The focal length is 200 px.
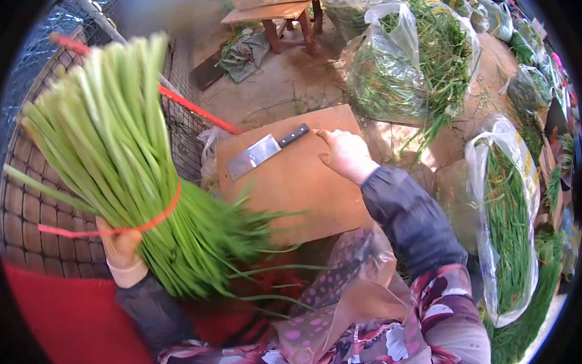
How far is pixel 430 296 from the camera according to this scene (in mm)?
171

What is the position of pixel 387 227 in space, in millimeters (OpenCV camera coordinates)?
(153, 72, 276)

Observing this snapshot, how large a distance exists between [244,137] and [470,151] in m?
0.688

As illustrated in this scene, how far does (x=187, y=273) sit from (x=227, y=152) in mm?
447

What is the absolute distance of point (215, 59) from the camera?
3.748 feet

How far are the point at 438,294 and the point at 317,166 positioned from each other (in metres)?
0.432

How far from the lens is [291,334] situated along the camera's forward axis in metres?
0.215

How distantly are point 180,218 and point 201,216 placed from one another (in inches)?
1.91

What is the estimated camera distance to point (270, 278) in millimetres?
697

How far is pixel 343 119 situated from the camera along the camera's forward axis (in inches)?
21.62

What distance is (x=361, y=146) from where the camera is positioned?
33.6cm

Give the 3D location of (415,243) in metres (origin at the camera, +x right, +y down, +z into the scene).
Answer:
(0.178, 0.088, 0.229)

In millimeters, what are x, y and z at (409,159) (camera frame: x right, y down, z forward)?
(512, -97, 728)

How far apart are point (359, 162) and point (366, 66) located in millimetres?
483

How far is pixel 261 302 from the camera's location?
72.3cm

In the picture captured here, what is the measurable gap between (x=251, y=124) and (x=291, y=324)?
2.863ft

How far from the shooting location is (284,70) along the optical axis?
100.2 cm

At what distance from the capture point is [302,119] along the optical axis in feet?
1.847
